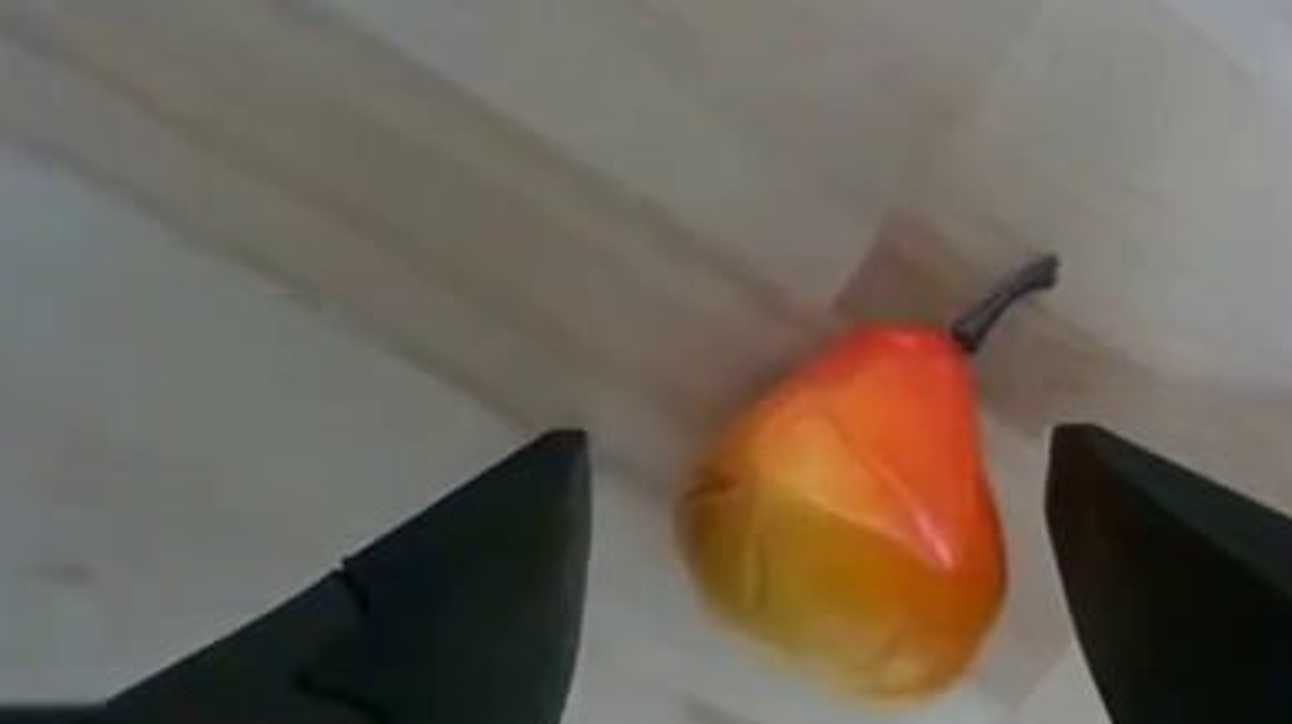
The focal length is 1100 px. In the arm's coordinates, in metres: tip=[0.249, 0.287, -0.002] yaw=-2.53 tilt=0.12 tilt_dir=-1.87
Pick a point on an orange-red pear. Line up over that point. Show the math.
Orange-red pear: at (846, 508)
Where the gripper would land: (849, 485)
Gap right in the picture ≈ -0.003 m
Gap up in the picture ≈ 0.007 m (measured in the arm's xy plane; from this camera angle, the point appears below the landing spot)
Picture right, in the arm's axes = (cos(yaw), sin(yaw)) = (cos(-2.53), sin(-2.53)) = (-0.819, -0.574)
Picture up, in the arm's axes = (-sin(yaw), cos(yaw)) = (0.574, -0.819)
Move = gap right · picture right + gap up · picture up = -0.003 · (-0.819, -0.574) + 0.007 · (0.574, -0.819) = (0.006, -0.004) m
Goal = tip + move = (0.249, 0.287) + (0.006, -0.004) = (0.255, 0.283) m
Length of the move = √(0.006² + (-0.004)²) = 0.007 m
Lined up to begin with (within 0.02 m)? 0.007 < 0.02, so yes
